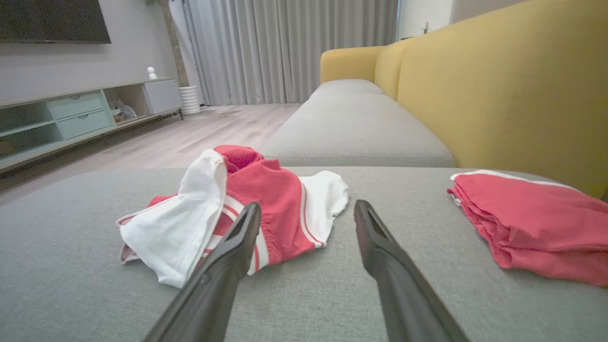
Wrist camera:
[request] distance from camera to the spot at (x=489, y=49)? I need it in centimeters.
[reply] 51.9 centimeters
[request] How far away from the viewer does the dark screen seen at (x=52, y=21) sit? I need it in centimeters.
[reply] 166.7 centimeters
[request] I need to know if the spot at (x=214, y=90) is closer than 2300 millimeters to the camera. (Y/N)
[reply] N
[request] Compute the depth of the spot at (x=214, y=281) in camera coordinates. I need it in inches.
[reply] 2.7 inches
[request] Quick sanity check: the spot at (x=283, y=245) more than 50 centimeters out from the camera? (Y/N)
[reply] N
